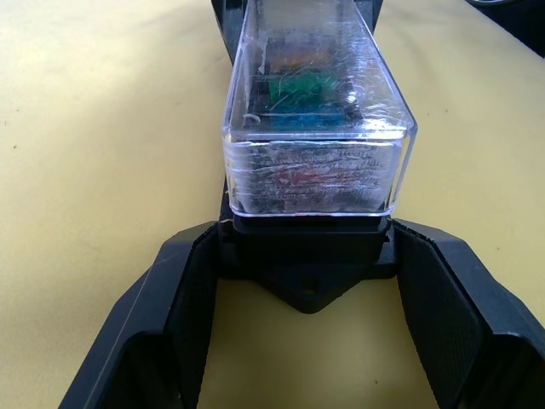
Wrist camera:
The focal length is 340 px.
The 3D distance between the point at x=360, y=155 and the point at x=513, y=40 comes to nine inches.
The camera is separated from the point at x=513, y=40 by nine inches.
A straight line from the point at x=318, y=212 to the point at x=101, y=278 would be three inches long.
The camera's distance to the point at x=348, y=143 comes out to three inches.
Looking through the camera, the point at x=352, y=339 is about four inches away.
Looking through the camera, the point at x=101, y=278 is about four inches away.
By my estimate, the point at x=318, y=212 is three inches from the camera.
